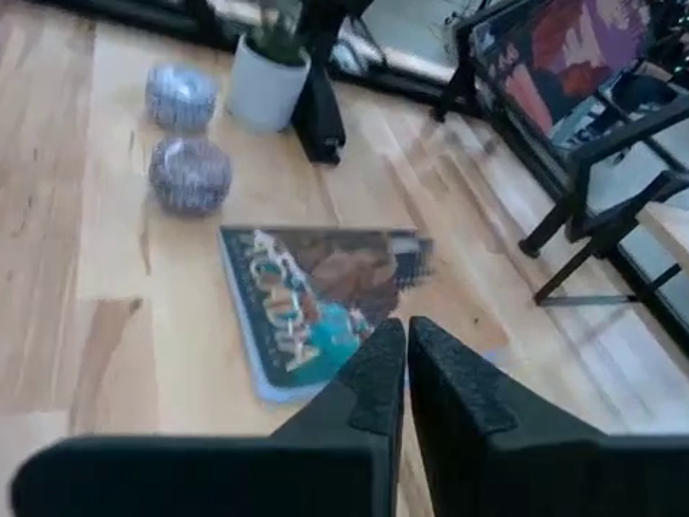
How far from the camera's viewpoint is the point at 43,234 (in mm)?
318

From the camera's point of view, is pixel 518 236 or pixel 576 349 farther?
pixel 518 236

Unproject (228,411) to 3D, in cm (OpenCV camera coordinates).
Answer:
(-6.9, 9.2, 28.3)

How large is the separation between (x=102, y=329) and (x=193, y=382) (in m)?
0.064

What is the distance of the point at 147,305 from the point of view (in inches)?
12.27

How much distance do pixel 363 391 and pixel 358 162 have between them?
48.8 centimetres

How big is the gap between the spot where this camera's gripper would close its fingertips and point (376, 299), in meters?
0.282

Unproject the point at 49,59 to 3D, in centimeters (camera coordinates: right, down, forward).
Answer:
(-27.5, -18.6, 44.4)

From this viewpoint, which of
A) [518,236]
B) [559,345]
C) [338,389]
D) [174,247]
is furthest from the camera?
[518,236]

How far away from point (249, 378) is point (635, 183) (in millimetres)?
460

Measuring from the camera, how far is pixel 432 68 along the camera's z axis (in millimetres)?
822

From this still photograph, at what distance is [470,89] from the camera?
684 millimetres

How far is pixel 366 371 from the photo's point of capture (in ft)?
0.244

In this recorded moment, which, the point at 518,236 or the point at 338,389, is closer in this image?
the point at 338,389

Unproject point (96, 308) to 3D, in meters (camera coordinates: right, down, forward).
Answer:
(-0.154, 0.031, 0.297)

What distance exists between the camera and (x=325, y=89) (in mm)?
515

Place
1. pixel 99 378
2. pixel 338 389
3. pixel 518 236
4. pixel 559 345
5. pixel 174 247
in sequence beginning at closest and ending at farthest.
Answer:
1. pixel 338 389
2. pixel 99 378
3. pixel 174 247
4. pixel 559 345
5. pixel 518 236

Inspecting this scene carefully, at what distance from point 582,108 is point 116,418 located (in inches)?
25.70

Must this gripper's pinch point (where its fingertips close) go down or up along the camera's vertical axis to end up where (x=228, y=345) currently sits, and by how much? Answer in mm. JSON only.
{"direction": "down", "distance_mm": 39}

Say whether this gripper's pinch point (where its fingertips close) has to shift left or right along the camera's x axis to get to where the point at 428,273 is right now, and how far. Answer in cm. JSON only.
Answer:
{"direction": "right", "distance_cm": 6.6}

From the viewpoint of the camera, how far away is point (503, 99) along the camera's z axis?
586 millimetres

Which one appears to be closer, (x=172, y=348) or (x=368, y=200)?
(x=172, y=348)

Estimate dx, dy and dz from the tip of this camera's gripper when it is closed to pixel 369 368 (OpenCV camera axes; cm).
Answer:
(-1.2, -0.1, -3.3)

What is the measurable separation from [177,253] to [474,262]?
30.0cm

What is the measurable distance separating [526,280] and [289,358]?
0.309 metres

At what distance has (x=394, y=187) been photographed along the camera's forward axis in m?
0.531

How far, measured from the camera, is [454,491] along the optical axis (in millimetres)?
69
